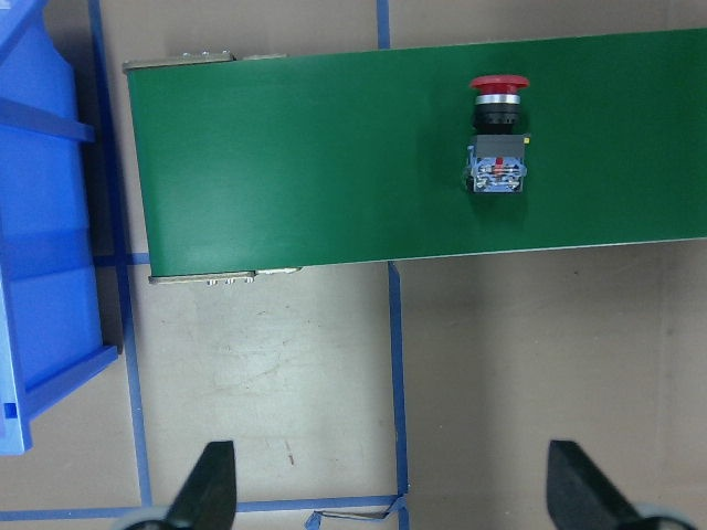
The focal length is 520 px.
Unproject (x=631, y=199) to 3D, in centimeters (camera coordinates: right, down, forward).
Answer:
(20.0, -4.9, 38.5)

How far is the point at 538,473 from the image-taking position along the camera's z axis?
0.490 metres

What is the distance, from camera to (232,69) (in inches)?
14.80

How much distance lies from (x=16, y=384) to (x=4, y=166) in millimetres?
143

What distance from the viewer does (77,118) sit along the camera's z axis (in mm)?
435

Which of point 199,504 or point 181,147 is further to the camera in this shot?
point 181,147

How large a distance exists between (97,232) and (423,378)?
0.319 metres

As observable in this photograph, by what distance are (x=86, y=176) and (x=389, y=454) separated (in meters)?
0.370

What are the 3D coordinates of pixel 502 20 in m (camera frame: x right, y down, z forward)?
(0.115, -0.202, 0.425)

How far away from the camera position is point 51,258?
0.391m

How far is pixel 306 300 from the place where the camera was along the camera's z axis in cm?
46.3

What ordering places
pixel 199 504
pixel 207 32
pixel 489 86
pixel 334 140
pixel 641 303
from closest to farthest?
pixel 199 504 < pixel 489 86 < pixel 334 140 < pixel 207 32 < pixel 641 303

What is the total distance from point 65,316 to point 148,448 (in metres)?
0.157

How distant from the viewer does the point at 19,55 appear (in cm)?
36.1

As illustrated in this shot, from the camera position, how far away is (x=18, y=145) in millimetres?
356

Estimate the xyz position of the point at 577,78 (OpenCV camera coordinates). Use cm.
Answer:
(15.7, -13.7, 37.8)

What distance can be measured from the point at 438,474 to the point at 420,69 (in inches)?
14.22

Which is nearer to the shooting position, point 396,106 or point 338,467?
point 396,106

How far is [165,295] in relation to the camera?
1.517ft

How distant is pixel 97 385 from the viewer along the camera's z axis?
475 millimetres

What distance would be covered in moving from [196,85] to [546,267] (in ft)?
1.068

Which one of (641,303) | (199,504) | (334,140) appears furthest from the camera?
(641,303)

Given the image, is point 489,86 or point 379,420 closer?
point 489,86
